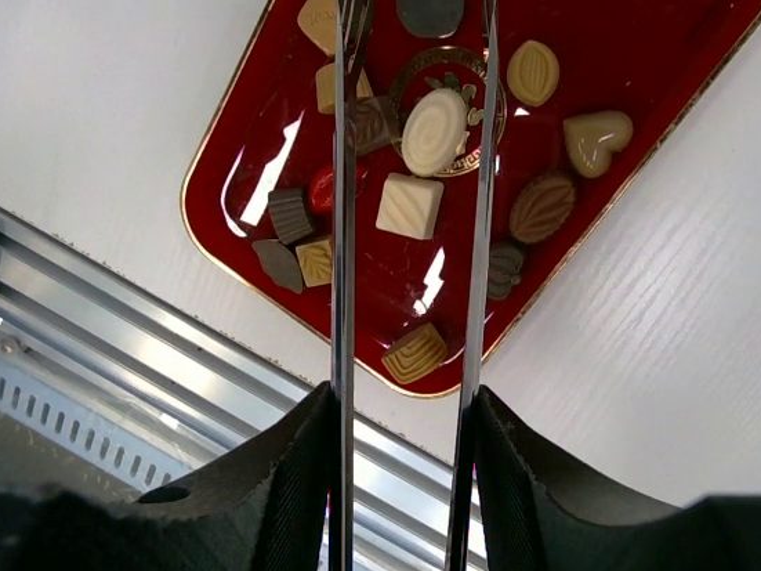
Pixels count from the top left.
Does the direction the gripper faces take it within 5 cm of the red tray at column 648, row 68? Write 1 for yes and 0 for no.
Answer:
0
If the gripper moves 20 cm in the direction it points, is it still short of the red tray at column 648, row 68, or not? Write 1 for yes and 0 for no.
Answer:
0
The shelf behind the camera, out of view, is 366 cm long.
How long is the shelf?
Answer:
366 cm
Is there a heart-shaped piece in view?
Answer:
Yes, there is a heart-shaped piece near the right edge of the tray.
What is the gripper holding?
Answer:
Nothing that can be seen
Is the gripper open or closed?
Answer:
Open
